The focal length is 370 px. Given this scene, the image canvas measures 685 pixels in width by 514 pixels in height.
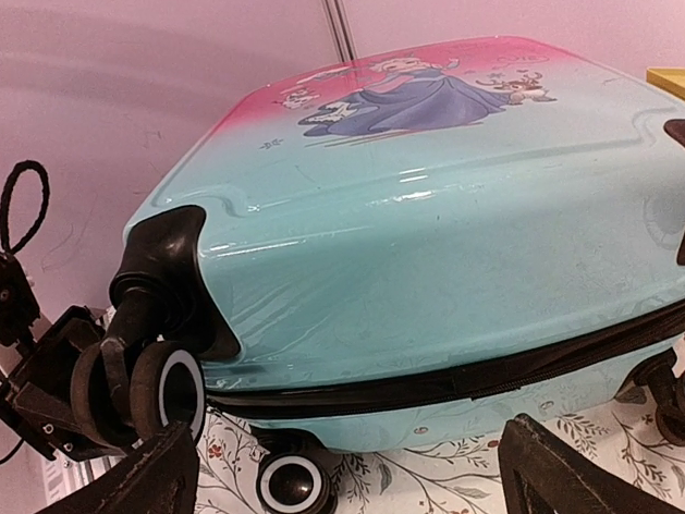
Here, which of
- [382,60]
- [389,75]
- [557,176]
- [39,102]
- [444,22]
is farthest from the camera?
[444,22]

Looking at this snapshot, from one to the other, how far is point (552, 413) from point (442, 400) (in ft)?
0.451

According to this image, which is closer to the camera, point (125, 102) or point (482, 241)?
point (482, 241)

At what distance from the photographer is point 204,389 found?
0.159 meters

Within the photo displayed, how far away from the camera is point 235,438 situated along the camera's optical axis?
0.324 meters

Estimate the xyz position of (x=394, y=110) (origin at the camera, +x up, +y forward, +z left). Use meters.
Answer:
(0.094, 0.224, -0.034)

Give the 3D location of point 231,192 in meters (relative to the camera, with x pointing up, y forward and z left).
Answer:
(0.033, 0.183, 0.057)

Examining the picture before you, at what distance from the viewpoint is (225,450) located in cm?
31.5

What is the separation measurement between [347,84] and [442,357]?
251mm

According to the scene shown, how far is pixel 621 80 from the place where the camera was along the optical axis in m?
0.199

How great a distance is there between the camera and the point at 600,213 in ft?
0.436

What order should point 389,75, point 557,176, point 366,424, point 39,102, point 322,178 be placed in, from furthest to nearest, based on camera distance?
point 39,102
point 389,75
point 366,424
point 322,178
point 557,176

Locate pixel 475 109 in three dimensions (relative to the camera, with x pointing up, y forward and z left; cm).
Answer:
(8.6, 19.5, -7.7)

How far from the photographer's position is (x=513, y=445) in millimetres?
90

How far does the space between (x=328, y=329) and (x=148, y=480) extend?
0.360 ft

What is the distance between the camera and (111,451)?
6.77 inches

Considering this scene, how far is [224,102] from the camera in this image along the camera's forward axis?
63.8cm

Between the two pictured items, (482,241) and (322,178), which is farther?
(322,178)

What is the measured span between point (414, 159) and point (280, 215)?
0.064 metres

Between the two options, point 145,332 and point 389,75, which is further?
point 389,75

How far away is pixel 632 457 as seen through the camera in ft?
0.663

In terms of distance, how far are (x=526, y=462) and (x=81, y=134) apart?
0.688 meters

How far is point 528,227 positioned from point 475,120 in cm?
7.6
